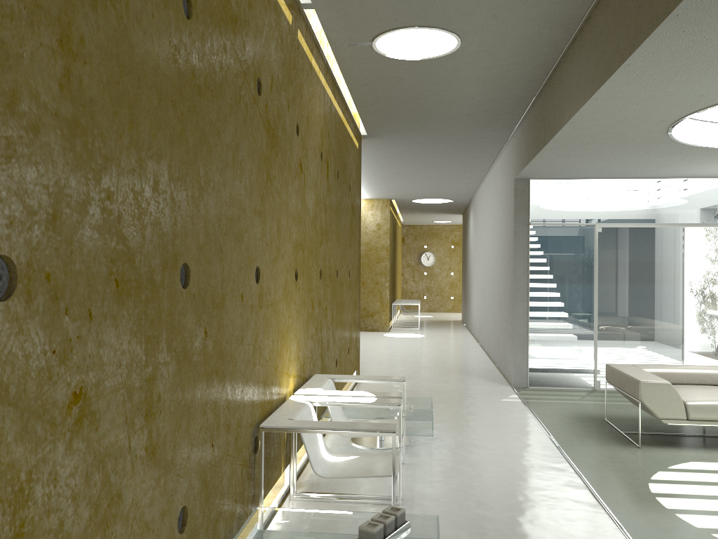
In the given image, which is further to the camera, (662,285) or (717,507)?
(662,285)

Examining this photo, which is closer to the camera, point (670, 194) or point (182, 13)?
point (182, 13)

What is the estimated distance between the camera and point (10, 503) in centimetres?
134

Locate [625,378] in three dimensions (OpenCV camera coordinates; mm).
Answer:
(2411, 988, 5634)

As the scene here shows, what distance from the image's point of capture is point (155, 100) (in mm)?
2035

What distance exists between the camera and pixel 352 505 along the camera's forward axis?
3918 mm

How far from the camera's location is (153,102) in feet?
6.64

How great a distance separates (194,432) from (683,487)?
356 centimetres

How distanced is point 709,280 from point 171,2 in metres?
7.63

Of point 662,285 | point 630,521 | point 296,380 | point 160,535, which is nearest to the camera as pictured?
point 160,535

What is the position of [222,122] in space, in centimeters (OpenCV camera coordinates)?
(-59, -64, 271)

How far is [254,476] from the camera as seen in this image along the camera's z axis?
10.7 ft

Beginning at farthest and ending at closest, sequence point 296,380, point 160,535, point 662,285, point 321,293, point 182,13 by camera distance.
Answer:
1. point 662,285
2. point 321,293
3. point 296,380
4. point 182,13
5. point 160,535

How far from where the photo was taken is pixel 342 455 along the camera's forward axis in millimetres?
3787

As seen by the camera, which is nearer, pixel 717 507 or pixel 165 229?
pixel 165 229

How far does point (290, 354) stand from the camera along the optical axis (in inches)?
162

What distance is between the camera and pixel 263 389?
3.43 m

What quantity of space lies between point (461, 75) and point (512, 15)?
135 cm

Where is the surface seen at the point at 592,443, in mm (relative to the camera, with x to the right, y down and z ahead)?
(2027, 1510, 5390)

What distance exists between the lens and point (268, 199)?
3517 mm

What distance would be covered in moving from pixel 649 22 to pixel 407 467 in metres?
3.34

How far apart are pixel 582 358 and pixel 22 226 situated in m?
7.63

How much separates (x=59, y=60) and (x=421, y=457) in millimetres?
4160
